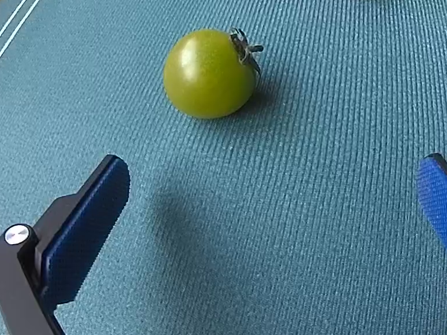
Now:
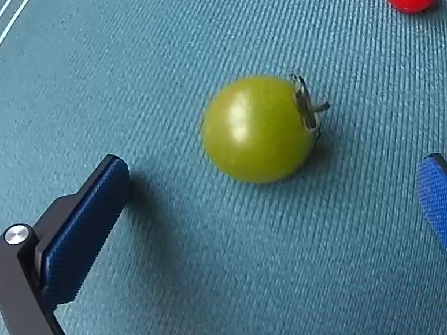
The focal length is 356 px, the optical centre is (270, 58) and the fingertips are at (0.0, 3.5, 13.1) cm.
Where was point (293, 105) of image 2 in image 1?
[230, 45]
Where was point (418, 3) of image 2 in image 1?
out of view
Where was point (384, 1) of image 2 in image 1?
out of view
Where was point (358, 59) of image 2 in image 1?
[302, 27]
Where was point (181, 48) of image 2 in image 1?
[156, 32]
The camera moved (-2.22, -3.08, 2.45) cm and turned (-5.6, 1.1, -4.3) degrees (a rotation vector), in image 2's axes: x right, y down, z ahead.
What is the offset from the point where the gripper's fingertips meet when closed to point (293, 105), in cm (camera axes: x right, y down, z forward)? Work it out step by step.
Match in image 1: (230, 45)
Lens distortion: small
Without the rotation = (230, 45) rotated by (5.6, -1.1, 4.3) degrees = (225, 7)
Parallax in y = 7 − 105 = -98 px
Pixels from centre = 7 − 58 = -51 px
Depth = (focal length × move down − pixels from centre × move ahead) ÷ parallax = (356 × (-3.08) − (-51) × 2.45) ÷ (-98) = (-1096.48 − (-124.95)) ÷ (-98) = -971.53 ÷ (-98) = 9.9 cm
Right of the camera = (x − centre x) × depth ÷ focal length = (293 − 270) × 9.9 ÷ 356 = 0.6 cm
Down from the camera = (y − centre y) × depth ÷ focal length = (105 − 58) × 9.9 ÷ 356 = 1.3 cm
From the fingertips = (right, down, depth) − fingertips = (0.6, 1.3, 9.9) − (0.0, 3.5, 13.1) = (0.6, -2.2, -3.2) cm
Would the fingertips close on that exact spot? no
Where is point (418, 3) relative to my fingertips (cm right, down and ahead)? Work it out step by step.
Match in image 1: out of view, so can't triangulate
Estimated depth ≈ 14.6 cm
Right of the camera ≈ 6.5 cm
Down from the camera ≈ -2.4 cm
From the fingertips = (right, down, depth) − fingertips = (6.5, -2.4, 14.6) − (0.0, 3.5, 13.1) = (6.5, -5.9, 1.5) cm
Would the fingertips close on that exact spot? no
